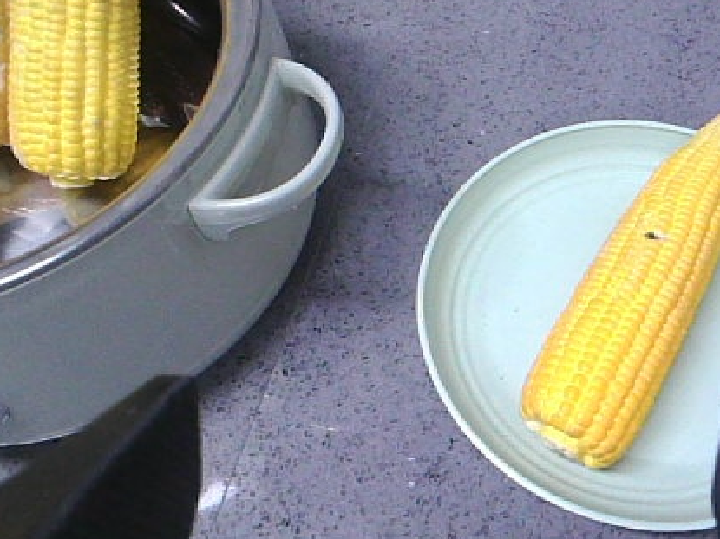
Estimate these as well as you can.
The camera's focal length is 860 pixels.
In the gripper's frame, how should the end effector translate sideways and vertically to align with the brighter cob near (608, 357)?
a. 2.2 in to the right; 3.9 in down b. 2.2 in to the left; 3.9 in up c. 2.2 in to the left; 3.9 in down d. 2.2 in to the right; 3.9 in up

a.

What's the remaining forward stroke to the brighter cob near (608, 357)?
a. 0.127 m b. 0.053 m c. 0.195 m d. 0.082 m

c.

